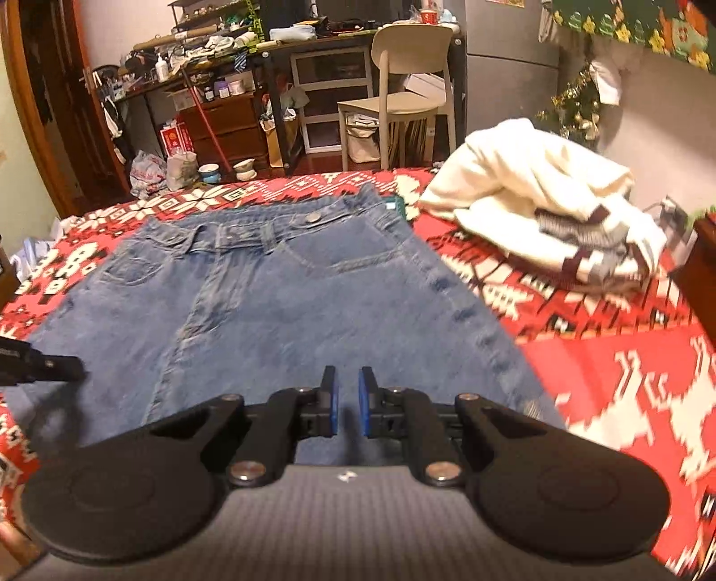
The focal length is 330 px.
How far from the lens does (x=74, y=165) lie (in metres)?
2.035

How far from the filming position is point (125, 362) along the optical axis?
234 mm

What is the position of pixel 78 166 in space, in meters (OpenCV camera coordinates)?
(-2.329, -1.109, 2.039)

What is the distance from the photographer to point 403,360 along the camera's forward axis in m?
0.212

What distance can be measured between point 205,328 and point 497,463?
243 mm

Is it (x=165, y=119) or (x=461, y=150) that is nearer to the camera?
(x=461, y=150)

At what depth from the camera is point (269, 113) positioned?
1.629 metres

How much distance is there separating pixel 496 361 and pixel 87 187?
3266mm

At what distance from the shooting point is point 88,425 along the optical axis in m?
0.189

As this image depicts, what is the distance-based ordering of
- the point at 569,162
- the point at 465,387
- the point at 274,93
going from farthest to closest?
the point at 274,93, the point at 569,162, the point at 465,387

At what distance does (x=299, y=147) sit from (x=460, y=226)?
5.727 feet

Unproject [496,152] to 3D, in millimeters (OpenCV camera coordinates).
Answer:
(142, -133, 272)

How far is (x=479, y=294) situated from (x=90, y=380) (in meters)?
0.348

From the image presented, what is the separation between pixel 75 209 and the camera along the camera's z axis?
1.423m

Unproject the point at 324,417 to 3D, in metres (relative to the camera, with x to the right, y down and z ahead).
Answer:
(-0.006, 0.036, 0.092)

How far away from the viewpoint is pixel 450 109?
3.608 feet

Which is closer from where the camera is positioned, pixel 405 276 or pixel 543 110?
pixel 405 276

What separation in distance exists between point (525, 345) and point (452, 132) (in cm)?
118.4

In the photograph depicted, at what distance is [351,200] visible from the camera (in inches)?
14.54

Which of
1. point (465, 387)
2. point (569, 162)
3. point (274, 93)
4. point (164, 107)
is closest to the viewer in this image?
point (465, 387)

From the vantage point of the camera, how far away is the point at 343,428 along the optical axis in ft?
0.602

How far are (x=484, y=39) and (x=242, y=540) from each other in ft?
5.724

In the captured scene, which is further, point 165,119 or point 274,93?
point 165,119
